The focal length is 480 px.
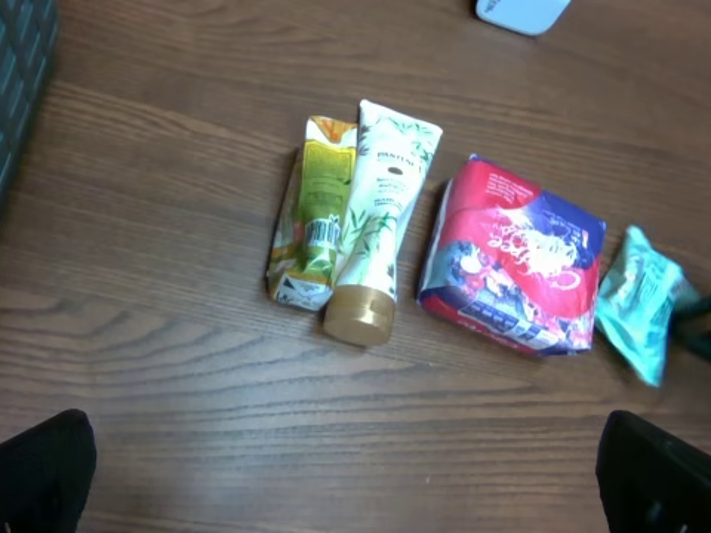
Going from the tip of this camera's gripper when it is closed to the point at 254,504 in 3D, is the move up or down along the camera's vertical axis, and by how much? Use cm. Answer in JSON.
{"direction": "down", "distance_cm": 12.0}

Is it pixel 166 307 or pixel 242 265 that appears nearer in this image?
pixel 166 307

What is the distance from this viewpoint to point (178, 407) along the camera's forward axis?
310mm

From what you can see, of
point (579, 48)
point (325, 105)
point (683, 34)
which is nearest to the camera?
point (325, 105)

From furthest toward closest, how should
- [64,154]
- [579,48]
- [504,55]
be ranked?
[579,48] → [504,55] → [64,154]

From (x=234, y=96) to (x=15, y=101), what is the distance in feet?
0.531

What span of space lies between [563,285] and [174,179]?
0.994ft

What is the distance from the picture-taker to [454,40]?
1.618 ft

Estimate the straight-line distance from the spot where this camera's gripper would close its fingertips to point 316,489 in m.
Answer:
0.255

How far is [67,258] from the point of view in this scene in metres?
0.316

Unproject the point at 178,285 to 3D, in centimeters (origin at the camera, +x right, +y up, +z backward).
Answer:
(-12.5, -1.3, -33.4)

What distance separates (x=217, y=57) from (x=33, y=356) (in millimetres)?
271

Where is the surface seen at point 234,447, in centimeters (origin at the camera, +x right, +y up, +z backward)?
(-8.0, -11.9, -31.3)

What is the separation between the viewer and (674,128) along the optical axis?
1.838ft

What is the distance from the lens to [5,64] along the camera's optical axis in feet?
0.823

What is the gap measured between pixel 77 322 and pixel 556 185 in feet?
1.403

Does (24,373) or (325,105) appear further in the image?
(325,105)

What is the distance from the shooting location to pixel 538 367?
1.327 feet

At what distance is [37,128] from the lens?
13.26 inches

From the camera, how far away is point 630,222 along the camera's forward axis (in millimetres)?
490

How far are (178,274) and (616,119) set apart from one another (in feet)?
1.593

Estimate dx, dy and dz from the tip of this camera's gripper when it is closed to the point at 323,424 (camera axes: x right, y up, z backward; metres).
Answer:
(-0.018, -0.076, -0.241)

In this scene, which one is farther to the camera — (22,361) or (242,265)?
(242,265)

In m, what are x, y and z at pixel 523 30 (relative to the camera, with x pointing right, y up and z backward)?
(0.180, 0.254, -0.521)

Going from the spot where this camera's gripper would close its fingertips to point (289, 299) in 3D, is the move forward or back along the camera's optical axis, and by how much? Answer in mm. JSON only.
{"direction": "forward", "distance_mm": 244}

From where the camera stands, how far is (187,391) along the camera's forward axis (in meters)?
0.315

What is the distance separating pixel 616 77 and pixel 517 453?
43.9 centimetres
